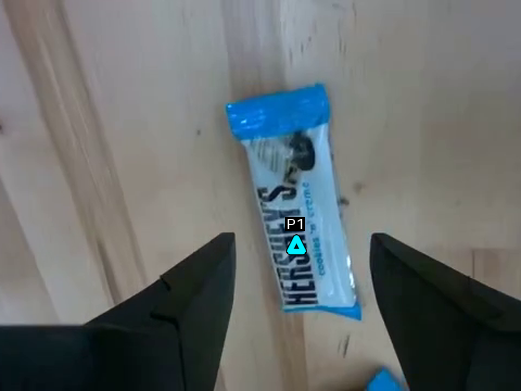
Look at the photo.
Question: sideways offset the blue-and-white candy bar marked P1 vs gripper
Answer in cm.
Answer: left: 0.4 cm

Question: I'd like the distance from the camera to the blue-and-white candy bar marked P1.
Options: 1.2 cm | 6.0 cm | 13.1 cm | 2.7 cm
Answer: 13.1 cm

